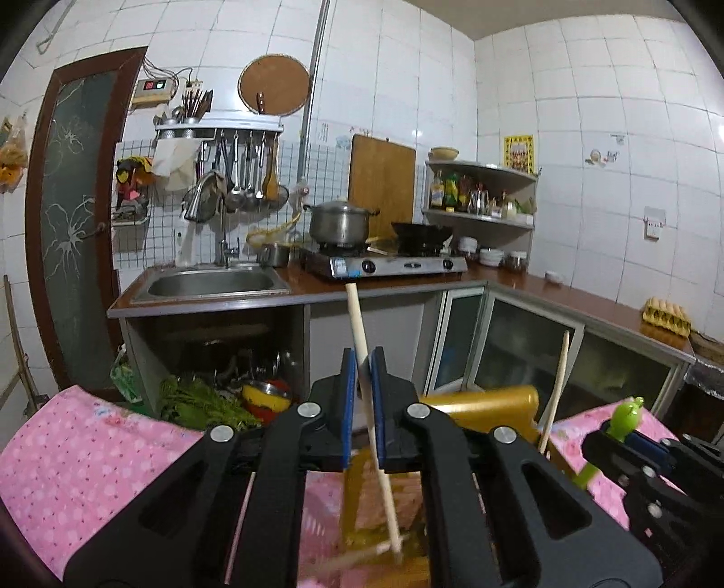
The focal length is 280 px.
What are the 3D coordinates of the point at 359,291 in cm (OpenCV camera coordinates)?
(-0.7, 0.9, 93.3)

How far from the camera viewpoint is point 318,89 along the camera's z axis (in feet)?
3.90

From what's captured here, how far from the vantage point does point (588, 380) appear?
87.1cm

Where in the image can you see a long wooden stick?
(369, 398)

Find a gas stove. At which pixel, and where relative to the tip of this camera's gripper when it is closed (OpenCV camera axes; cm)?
[389, 265], offset (10.8, -12.3, 93.3)

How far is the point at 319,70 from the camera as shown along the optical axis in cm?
115.4

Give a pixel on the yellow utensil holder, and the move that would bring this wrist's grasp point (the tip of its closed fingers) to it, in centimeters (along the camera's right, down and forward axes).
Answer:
(489, 405), offset (7.9, 3.7, 1.8)

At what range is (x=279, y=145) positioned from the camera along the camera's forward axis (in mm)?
1185

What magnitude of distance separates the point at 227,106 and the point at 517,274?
1865 millimetres

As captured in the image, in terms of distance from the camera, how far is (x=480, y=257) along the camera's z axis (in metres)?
1.79

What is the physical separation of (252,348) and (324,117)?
1201 mm

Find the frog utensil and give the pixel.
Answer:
(627, 419)

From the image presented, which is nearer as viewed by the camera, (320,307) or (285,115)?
(320,307)

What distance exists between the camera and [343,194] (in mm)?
1434

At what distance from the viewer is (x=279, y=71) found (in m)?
1.04

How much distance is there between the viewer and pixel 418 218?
1.74 metres

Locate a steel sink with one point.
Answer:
(213, 283)

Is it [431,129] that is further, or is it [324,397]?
[431,129]

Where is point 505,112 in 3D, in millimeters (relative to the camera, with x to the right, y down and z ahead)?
(1065, -1298, 1568)

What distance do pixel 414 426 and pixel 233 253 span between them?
3.892ft

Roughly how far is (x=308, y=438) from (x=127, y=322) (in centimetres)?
82.4

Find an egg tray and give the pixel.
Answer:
(668, 312)

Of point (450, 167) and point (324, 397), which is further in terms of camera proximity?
point (450, 167)
